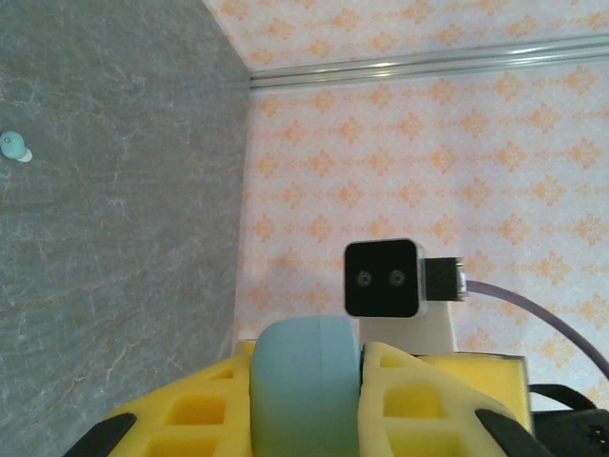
The nearer to the camera, of the point at <454, 68> and the case near <303, 382>, is the case near <303, 382>.
Of the point at <348, 432> and the point at <490, 88>, the shallower in depth is the point at <348, 432>.
From the look of it, the point at <479, 254> is 0.708 metres from the camera.
The point at <412, 213> has a depth from the camera of 0.747 metres.
